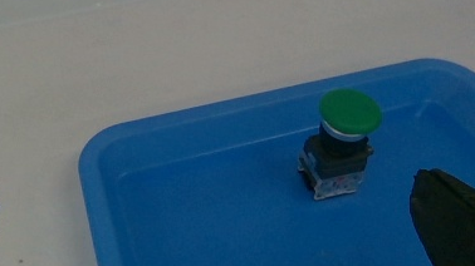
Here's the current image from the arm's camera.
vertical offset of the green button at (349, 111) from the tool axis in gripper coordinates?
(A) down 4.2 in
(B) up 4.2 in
A
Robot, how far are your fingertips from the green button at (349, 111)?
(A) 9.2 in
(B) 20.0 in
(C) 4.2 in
A
